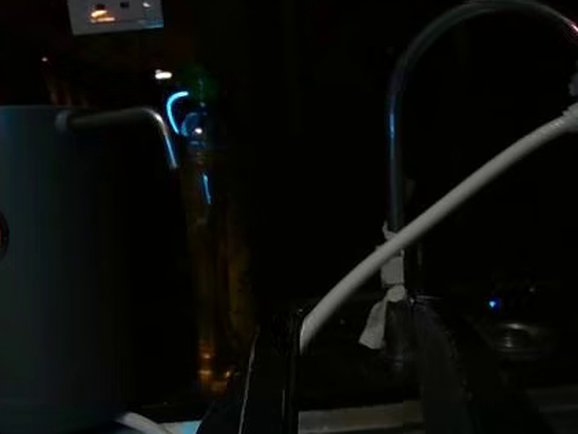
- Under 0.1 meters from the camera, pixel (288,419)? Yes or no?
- yes
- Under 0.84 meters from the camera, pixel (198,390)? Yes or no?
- yes
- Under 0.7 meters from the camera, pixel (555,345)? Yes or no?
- yes
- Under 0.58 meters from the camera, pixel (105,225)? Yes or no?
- yes
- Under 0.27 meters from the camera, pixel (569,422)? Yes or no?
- no
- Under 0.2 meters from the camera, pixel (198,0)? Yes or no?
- no
